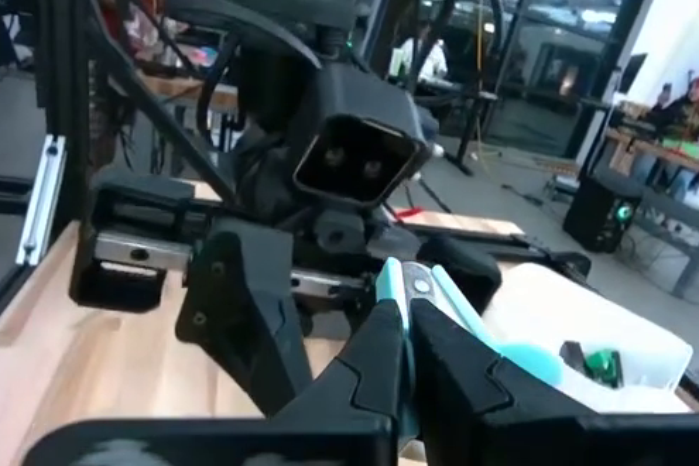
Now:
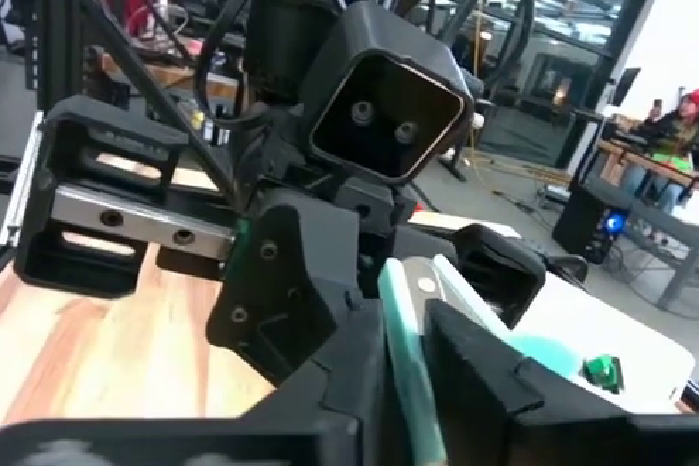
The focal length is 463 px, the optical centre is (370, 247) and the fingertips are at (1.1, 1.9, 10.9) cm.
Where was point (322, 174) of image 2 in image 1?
[303, 206]
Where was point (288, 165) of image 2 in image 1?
[277, 200]
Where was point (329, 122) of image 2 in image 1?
[308, 164]
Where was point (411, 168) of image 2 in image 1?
[381, 194]
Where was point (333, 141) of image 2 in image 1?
[313, 178]
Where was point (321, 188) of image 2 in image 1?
[303, 217]
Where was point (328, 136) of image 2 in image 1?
[308, 174]
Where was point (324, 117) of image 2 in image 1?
[303, 162]
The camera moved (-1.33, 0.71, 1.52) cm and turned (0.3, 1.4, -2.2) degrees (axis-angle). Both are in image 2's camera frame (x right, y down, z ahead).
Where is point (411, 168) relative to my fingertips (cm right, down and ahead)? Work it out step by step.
Same point in image 1: (381, 194)
Lens distortion: small
Corrected for the turn = (381, 194) rotated by (-0.3, -1.4, 2.2) degrees = (372, 197)
Disparity in x = 372 - 411 = -39 px
Pixels from centre = 372 - 370 = 2 px
Depth = (focal length * move right - pixels from centre * move ahead) / disparity = (463 * (-1.33) - 2 * 1.52) / (-39) = (-615.79 - 3.04) / (-39) = -618.83 / (-39) = 15.9 cm
Right of the camera = (x - centre x) * depth / focal length = (411 - 370) * 15.9 / 463 = 1.4 cm
Down from the camera = (y - centre y) * depth / focal length = (168 - 247) * 15.9 / 463 = -2.7 cm
From the fingertips = (right, down, depth) - fingertips = (1.4, -2.7, 15.9) - (1.1, 1.9, 10.9) = (0.3, -4.6, 5.0) cm
Is that point where the fingertips would close? no
